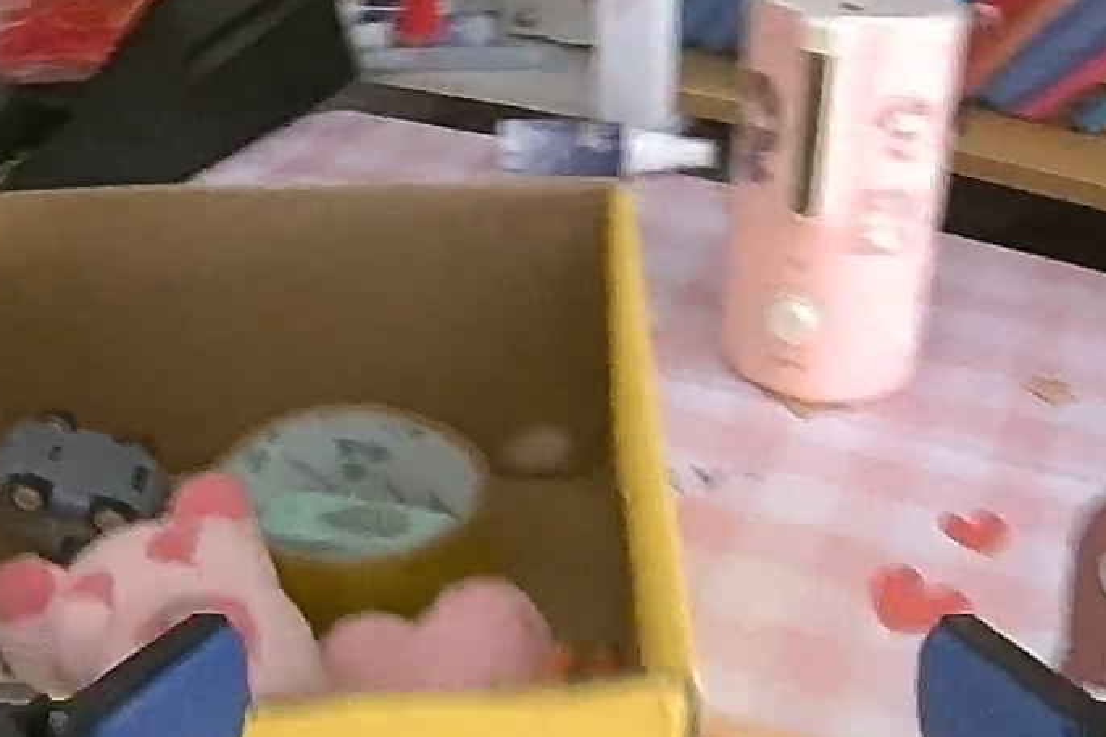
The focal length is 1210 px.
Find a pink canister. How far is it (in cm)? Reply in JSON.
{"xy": [845, 174], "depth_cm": 42.7}
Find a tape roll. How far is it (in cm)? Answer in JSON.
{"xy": [361, 497], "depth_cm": 36.5}
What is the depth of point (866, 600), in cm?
38.4
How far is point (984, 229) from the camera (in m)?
0.656
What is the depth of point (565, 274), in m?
0.385
